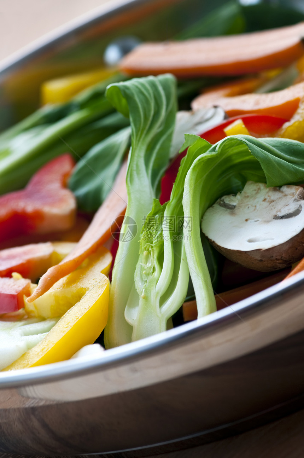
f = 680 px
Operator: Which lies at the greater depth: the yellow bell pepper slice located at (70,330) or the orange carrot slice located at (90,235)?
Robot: orange carrot slice
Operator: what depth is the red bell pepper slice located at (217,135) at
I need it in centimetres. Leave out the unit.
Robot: 33.2
